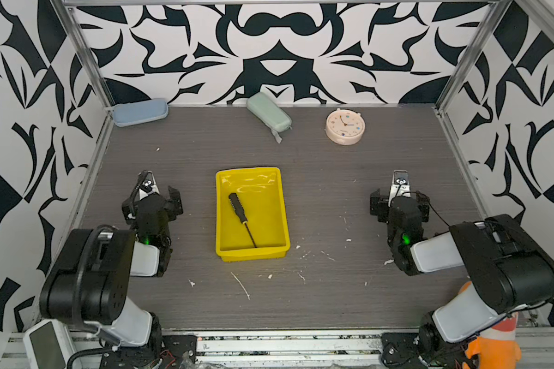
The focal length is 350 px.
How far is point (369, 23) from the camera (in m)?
1.046
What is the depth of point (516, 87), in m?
0.922
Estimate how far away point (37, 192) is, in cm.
88.3
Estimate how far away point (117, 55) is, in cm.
112.3
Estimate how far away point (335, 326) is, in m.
0.792
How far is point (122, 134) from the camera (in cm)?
119.8
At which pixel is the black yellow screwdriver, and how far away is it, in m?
(236, 204), 0.962 m
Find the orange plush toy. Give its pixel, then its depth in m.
(496, 353), 0.716 m
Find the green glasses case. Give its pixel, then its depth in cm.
(278, 122), 115.4 cm
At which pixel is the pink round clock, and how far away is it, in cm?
(344, 127), 114.3 cm
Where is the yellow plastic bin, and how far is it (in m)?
(258, 191), 1.031 m
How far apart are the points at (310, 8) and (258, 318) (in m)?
0.829
